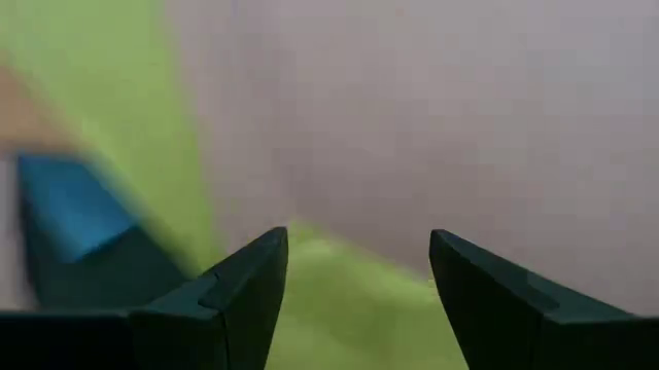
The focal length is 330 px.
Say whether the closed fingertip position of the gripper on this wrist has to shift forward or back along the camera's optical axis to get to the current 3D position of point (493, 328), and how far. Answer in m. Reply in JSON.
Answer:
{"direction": "back", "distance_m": 0.038}

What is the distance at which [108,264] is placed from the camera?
0.128m

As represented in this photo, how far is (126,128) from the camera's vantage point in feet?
0.449

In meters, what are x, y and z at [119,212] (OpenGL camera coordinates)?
(-0.084, -0.010, -0.132)

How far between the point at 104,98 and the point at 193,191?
5.5 cm

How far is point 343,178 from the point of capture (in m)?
0.138

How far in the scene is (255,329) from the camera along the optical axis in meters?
0.074

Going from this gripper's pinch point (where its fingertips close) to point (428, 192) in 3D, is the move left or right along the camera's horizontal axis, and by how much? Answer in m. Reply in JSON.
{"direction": "right", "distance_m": 0.030}

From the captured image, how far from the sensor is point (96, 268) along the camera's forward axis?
12.8cm

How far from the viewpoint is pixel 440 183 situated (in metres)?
0.139

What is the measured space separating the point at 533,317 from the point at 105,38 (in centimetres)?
18.0

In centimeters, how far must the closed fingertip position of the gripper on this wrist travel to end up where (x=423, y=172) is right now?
4.8

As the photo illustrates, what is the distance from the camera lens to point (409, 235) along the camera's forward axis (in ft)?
0.451

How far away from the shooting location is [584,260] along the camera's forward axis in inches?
5.34

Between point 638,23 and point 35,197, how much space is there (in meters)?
0.269

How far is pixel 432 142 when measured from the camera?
0.140 m

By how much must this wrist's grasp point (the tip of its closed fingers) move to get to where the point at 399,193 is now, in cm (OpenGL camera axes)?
(1.7, 1.6, -2.9)

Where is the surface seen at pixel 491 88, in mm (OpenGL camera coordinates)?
(69, 42, -143)

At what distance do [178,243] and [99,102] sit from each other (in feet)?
0.224

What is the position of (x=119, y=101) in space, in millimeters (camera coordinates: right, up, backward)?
(-88, 36, -138)

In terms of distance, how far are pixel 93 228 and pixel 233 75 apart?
8.3cm

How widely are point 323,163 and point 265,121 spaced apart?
1.18 inches
